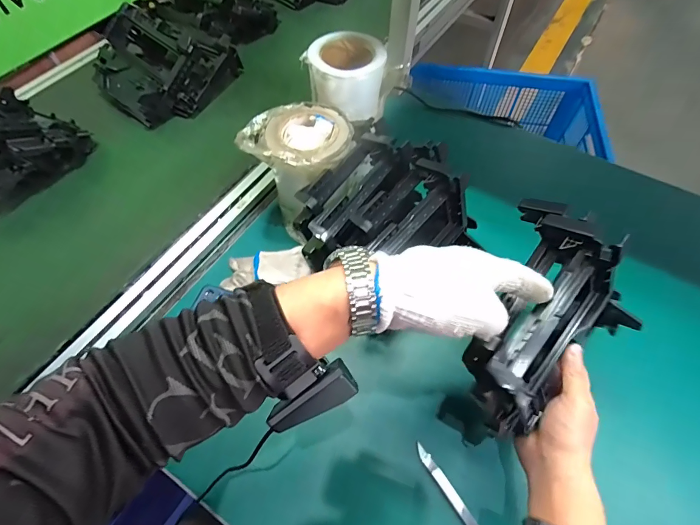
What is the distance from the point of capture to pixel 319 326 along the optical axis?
263mm

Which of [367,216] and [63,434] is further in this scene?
[367,216]

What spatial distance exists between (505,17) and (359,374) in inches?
63.68

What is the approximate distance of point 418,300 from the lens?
0.26 m

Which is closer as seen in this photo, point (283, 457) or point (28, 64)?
point (283, 457)

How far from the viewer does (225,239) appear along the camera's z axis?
0.59m

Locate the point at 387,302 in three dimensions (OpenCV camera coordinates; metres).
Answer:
(0.026, 0.028, 0.258)

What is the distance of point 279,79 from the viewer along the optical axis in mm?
813

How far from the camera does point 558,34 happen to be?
227.0 cm

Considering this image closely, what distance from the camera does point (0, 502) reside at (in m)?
0.17

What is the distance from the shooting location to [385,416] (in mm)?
468

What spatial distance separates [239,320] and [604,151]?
128.9 cm

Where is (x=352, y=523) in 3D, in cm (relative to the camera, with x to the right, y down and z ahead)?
(0.3, 29.4, 42.0)

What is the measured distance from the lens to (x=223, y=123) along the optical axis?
72.8 cm

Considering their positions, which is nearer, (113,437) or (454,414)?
(113,437)

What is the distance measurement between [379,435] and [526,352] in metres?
0.22

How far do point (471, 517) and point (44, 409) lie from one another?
416mm

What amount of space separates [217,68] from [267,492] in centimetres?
72.6

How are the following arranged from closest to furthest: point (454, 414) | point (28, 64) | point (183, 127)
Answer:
point (454, 414)
point (183, 127)
point (28, 64)

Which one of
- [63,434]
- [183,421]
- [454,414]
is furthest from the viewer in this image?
[454,414]

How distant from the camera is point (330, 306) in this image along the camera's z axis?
258 mm

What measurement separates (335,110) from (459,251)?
330 millimetres

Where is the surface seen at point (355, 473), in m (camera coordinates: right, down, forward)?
(0.006, 0.248, 0.439)
